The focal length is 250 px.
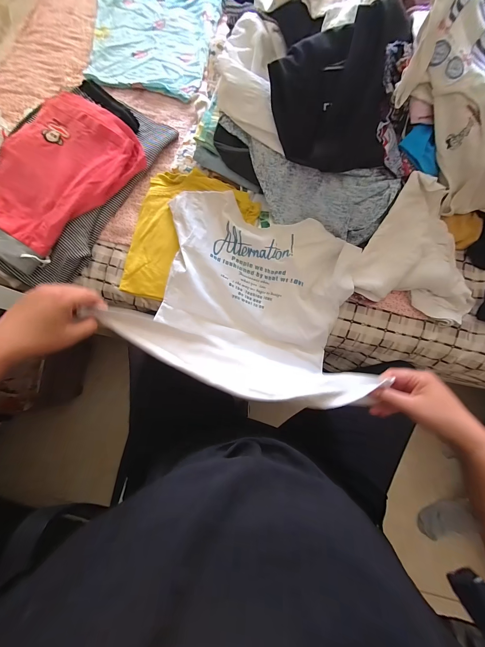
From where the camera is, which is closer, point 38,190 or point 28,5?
point 38,190

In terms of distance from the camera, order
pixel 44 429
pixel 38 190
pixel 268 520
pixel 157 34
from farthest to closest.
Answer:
pixel 44 429 > pixel 157 34 > pixel 38 190 > pixel 268 520

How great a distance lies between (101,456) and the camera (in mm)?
1109

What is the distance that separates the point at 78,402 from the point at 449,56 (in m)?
1.385

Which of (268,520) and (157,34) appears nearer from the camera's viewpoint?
(268,520)

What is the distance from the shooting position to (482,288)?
21.81 inches

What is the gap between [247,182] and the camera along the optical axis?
556 millimetres

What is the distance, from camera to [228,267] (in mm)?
553

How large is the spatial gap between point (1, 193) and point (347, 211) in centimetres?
72.9

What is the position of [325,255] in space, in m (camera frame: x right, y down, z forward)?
(0.174, -0.143, 0.532)

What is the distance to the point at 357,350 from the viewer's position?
22.92 inches

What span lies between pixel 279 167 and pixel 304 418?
53.1cm

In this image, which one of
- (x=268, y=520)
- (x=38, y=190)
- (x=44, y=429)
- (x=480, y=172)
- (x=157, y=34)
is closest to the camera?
(x=268, y=520)

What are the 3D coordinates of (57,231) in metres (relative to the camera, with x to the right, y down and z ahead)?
(-0.383, -0.192, 0.526)

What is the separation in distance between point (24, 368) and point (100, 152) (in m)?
0.634

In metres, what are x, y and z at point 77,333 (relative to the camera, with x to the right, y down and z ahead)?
(-0.203, 0.012, 0.312)

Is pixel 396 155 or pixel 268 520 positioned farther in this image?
pixel 396 155

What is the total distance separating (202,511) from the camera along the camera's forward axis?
7.68 inches

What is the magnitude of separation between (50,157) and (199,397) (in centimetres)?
62.0

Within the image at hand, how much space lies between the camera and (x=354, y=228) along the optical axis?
0.514m

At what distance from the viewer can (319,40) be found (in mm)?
409

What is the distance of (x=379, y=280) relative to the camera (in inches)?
19.68

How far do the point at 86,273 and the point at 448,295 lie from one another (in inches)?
31.02
